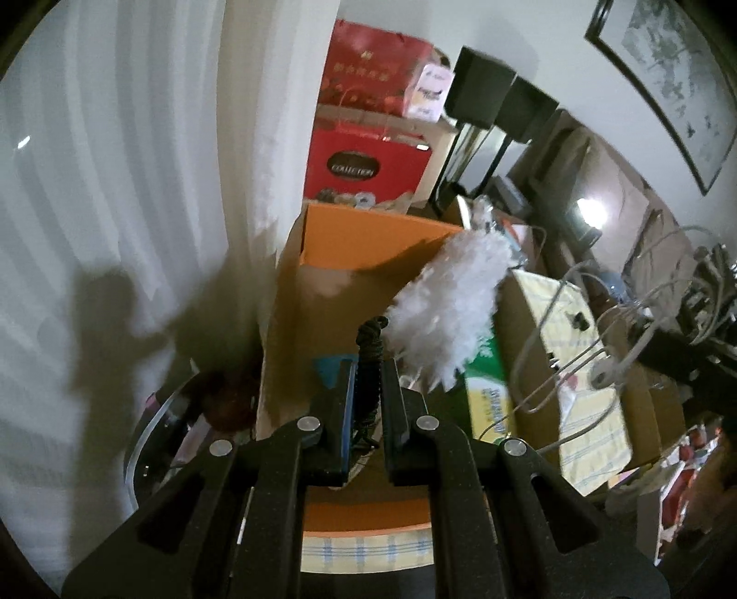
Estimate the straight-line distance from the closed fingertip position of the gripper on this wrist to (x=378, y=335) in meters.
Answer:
0.017

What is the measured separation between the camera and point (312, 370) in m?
0.274

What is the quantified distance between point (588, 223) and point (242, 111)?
902 millimetres

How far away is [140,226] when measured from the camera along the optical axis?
8.11 inches

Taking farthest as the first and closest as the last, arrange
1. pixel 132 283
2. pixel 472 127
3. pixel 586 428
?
1. pixel 472 127
2. pixel 586 428
3. pixel 132 283

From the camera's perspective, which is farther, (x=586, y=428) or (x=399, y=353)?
(x=586, y=428)

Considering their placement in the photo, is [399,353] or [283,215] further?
[283,215]

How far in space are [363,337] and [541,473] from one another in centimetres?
9.5

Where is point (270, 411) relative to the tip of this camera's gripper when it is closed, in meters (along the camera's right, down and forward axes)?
(-0.065, 0.045, 0.046)

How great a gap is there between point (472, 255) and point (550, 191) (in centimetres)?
95.0

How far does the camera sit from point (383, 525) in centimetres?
13.8

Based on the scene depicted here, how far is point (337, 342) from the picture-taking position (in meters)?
0.300

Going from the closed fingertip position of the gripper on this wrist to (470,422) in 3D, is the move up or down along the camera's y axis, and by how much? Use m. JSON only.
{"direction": "down", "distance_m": 0.085}

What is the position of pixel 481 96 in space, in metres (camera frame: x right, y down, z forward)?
(0.316, -0.540, 0.582)

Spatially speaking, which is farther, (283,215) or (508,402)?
(283,215)

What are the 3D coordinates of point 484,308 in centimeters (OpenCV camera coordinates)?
(12.3, 1.3, 27.2)

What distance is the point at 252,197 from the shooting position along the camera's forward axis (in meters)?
0.274

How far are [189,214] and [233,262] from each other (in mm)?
140

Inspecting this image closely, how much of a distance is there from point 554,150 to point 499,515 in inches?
50.72

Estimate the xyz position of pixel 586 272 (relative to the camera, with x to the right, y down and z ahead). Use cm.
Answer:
(62.5, -6.5, 61.9)

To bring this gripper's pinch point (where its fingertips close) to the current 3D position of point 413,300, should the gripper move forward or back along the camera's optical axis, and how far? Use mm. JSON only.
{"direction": "forward", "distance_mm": 118}

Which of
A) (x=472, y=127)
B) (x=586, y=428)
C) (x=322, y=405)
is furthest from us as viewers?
(x=472, y=127)

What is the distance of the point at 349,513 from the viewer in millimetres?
174

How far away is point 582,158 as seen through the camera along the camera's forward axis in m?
0.750

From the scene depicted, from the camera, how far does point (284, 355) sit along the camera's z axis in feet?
0.794

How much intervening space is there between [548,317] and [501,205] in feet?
2.545

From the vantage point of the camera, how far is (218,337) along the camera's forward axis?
0.448 metres
